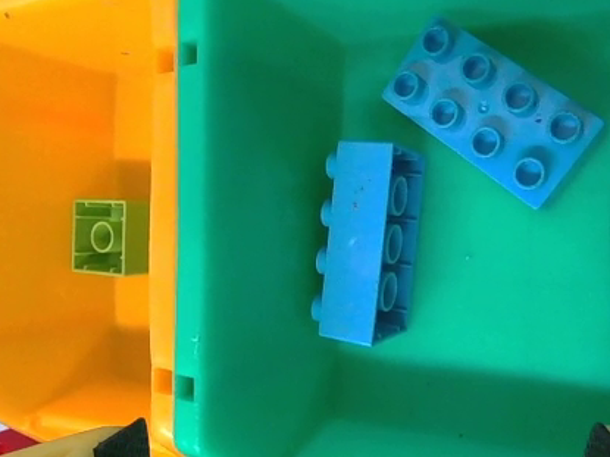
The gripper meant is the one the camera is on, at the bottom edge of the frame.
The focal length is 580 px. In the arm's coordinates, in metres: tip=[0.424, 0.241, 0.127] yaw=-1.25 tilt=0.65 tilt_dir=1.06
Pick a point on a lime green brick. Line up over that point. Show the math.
Lime green brick: at (108, 238)
Going straight down, the gripper lands at: (513, 347)
Error right in the picture ≈ -0.167 m
Error up in the picture ≈ 0.037 m
Picture right, in the arm's axes = (cos(yaw), sin(yaw)) = (cos(-1.25), sin(-1.25)) = (0.315, -0.949)
Picture up, in the arm's axes = (-sin(yaw), cos(yaw)) = (0.949, 0.315)
Move = error right × picture right + error up × picture up = -0.167 × (0.315, -0.949) + 0.037 × (0.949, 0.315) = (-0.017, 0.170) m
Goal = tip + move = (0.424, 0.241) + (-0.017, 0.170) = (0.407, 0.411) m
Distance to move = √((-0.017)² + 0.170²) = 0.171 m
Lined up already (within 0.02 m)? 0.171 ≥ 0.02, so no
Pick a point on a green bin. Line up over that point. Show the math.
Green bin: at (522, 304)
Going straight down, the gripper lands at: (513, 347)
Error right in the picture ≈ 0.003 m
Error up in the picture ≈ 0.014 m
Picture right, in the arm's axes = (cos(yaw), sin(yaw)) = (cos(-1.25), sin(-1.25)) = (0.315, -0.949)
Picture up, in the arm's axes = (-sin(yaw), cos(yaw)) = (0.949, 0.315)
Move = error right × picture right + error up × picture up = 0.003 × (0.315, -0.949) + 0.014 × (0.949, 0.315) = (0.014, 0.002) m
Goal = tip + move = (0.424, 0.241) + (0.014, 0.002) = (0.438, 0.243) m
Distance to move = √(0.014² + 0.002²) = 0.014 m
Lined up already (within 0.02 m)? 0.014 < 0.02, so yes
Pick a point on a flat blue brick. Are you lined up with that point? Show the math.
Flat blue brick: at (493, 113)
Going straight down, the gripper lands at: (513, 347)
Error right in the picture ≈ -0.001 m
Error up in the picture ≈ 0.074 m
Picture right, in the arm's axes = (cos(yaw), sin(yaw)) = (cos(-1.25), sin(-1.25)) = (0.315, -0.949)
Picture up, in the arm's axes = (-sin(yaw), cos(yaw)) = (0.949, 0.315)
Move = error right × picture right + error up × picture up = -0.001 × (0.315, -0.949) + 0.074 × (0.949, 0.315) = (0.070, 0.024) m
Goal = tip + move = (0.424, 0.241) + (0.070, 0.024) = (0.494, 0.265) m
Distance to move = √(0.070² + 0.024²) = 0.074 m
Lined up (within 0.02 m)? 0.074 ≥ 0.02, so no
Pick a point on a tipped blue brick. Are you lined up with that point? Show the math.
Tipped blue brick: at (368, 243)
Going straight down, the gripper lands at: (513, 347)
Error right in the picture ≈ -0.037 m
Error up in the picture ≈ 0.034 m
Picture right, in the arm's axes = (cos(yaw), sin(yaw)) = (cos(-1.25), sin(-1.25)) = (0.315, -0.949)
Picture up, in the arm's axes = (-sin(yaw), cos(yaw)) = (0.949, 0.315)
Move = error right × picture right + error up × picture up = -0.037 × (0.315, -0.949) + 0.034 × (0.949, 0.315) = (0.021, 0.046) m
Goal = tip + move = (0.424, 0.241) + (0.021, 0.046) = (0.445, 0.287) m
Distance to move = √(0.021² + 0.046²) = 0.051 m
Lined up (within 0.02 m)? 0.051 ≥ 0.02, so no
